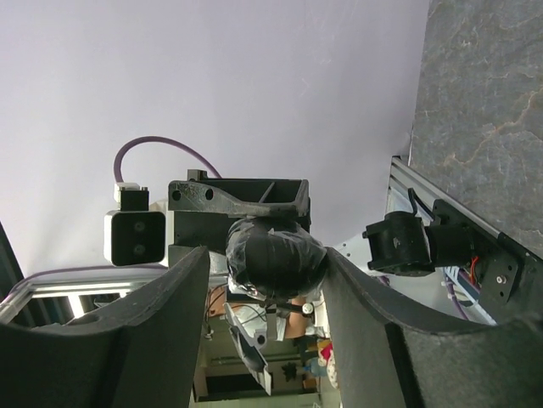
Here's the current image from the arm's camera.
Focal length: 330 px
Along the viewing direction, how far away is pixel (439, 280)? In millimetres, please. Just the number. 582
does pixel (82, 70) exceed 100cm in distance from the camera No.
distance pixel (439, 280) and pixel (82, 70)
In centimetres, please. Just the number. 78.2
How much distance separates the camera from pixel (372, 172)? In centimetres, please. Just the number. 77.5
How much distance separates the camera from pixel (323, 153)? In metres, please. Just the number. 0.749
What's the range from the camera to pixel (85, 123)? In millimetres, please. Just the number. 690
